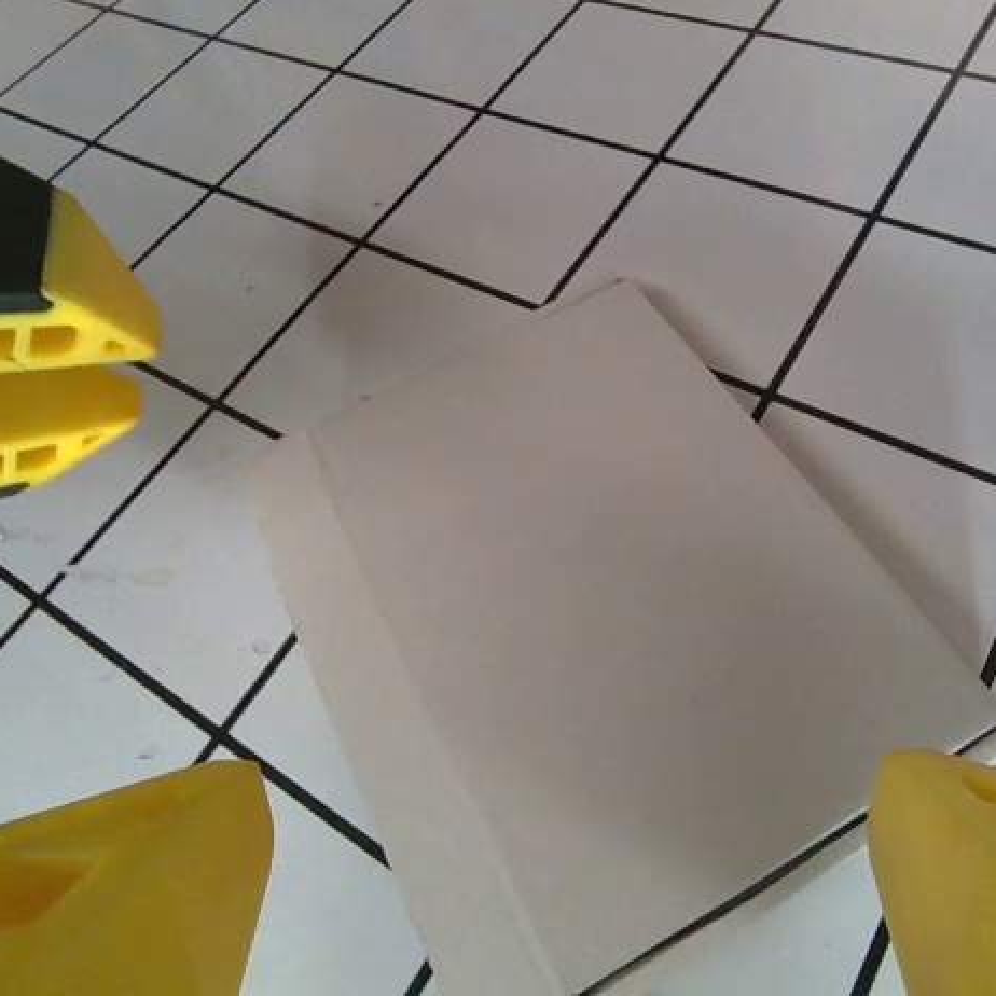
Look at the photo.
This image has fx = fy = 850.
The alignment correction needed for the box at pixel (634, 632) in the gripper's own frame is 2.4 centimeters right and 8.5 centimeters down.
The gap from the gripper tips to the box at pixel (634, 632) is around 17.2 centimeters.
